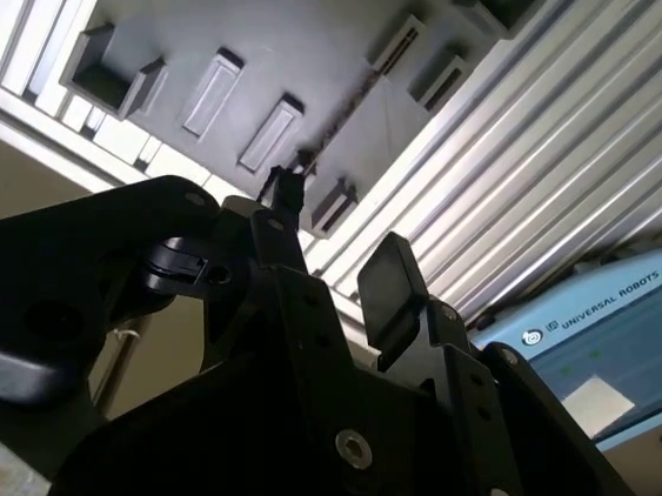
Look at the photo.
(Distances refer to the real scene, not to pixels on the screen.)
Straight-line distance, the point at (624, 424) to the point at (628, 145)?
11.1 in.

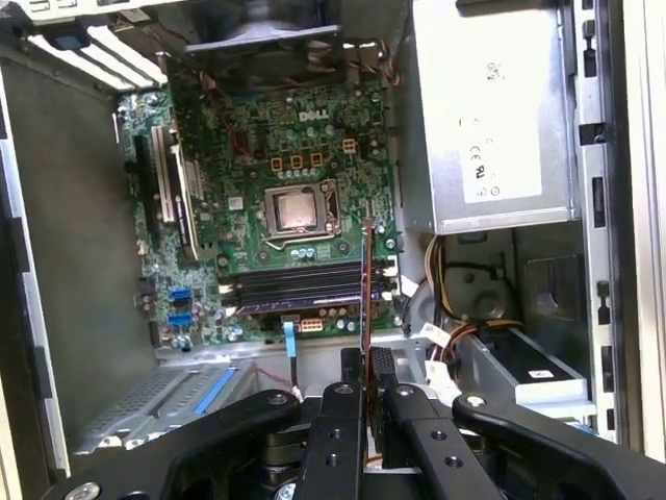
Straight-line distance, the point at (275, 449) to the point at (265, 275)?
11.2 in.

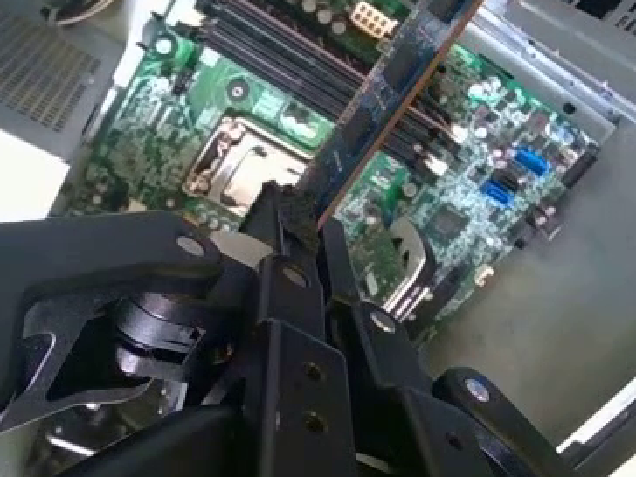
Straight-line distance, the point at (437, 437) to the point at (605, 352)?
11.0 in.

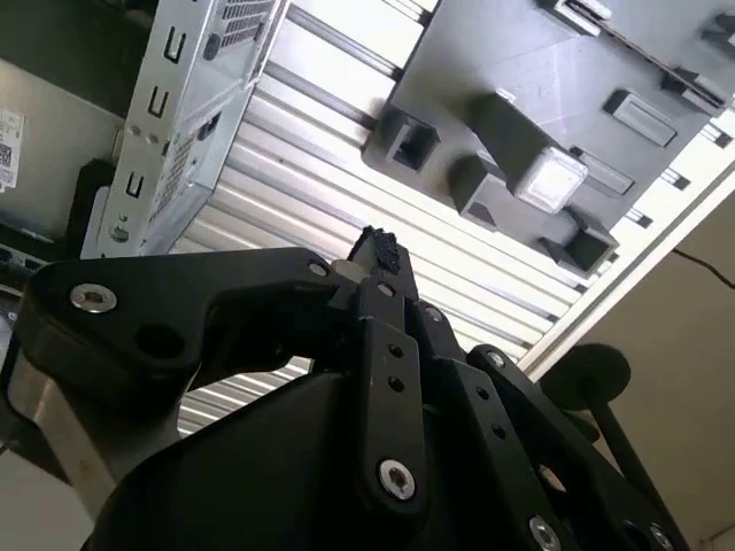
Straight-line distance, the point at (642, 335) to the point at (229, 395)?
59.2 in.

